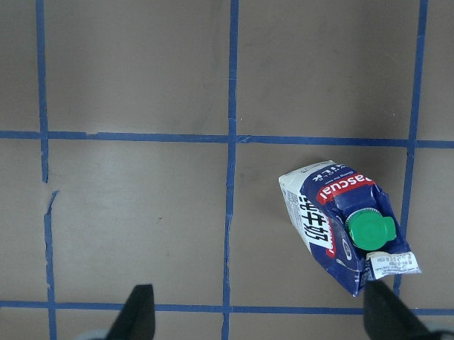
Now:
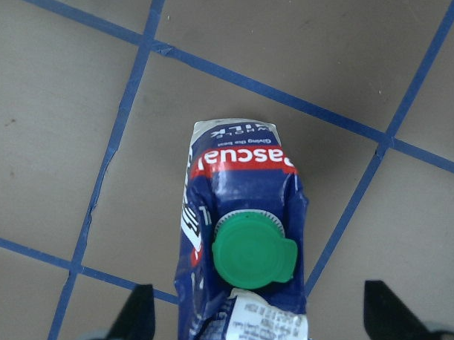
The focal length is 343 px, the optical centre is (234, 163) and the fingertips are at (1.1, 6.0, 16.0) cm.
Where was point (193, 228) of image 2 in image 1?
[321, 237]
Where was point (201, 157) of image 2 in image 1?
[321, 192]
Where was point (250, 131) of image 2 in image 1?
[337, 170]
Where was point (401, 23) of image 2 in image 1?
[389, 68]
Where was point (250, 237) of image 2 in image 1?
[367, 222]
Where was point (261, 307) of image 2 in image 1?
[386, 258]
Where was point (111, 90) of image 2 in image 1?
[218, 176]
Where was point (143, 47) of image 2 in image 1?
[230, 142]
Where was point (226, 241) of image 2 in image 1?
[356, 229]
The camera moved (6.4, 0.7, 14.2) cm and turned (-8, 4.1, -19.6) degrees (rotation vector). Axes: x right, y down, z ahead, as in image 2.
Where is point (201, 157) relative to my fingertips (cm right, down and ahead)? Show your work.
In image 1: (321, 192)
Lens distortion: small
Corrected for the turn = (321, 192) rotated by (8, -4.1, 19.6) degrees = (289, 168)
Disparity in x = 289 - 201 = 88 px
Pixels from centre = 289 - 234 = 55 px
Depth = (focal length * move right - pixels from centre * move ahead) / disparity = (343 * 6.4 - 55 * 14.2) / 88 = (2195.2 - 781) / 88 = 1414.2 / 88 = 16.1 cm
Right of the camera = (x - centre x) * depth / focal length = (201 - 234) * 16.1 / 343 = -1.5 cm
Down from the camera = (y - centre y) * depth / focal length = (157 - 163) * 16.1 / 343 = -0.3 cm
From the fingertips = (right, down, depth) - fingertips = (-1.5, -0.3, 16.1) - (1.1, 6.0, 16.0) = (-2.6, -6.3, 0.1) cm
Between the fingers? no
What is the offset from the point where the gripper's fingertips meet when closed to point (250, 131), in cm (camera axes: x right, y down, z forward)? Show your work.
In image 1: (337, 170)
Lens distortion: small
Corrected for the turn = (337, 170) rotated by (8, -4.1, 19.6) degrees = (311, 153)
Disparity in x = 311 - 250 = 61 px
Pixels from centre = 311 - 234 = 77 px
Depth = (focal length * move right - pixels from centre * move ahead) / disparity = (343 * 6.4 - 77 * 14.2) / 61 = (2195.2 - 1093.4) / 61 = 1101.8 / 61 = 18.1 cm
Right of the camera = (x - centre x) * depth / focal length = (250 - 234) * 18.1 / 343 = 0.8 cm
Down from the camera = (y - centre y) * depth / focal length = (131 - 163) * 18.1 / 343 = -1.7 cm
From the fingertips = (right, down, depth) - fingertips = (0.8, -1.7, 18.1) - (1.1, 6.0, 16.0) = (-0.3, -7.7, 2.1) cm
Between the fingers? no
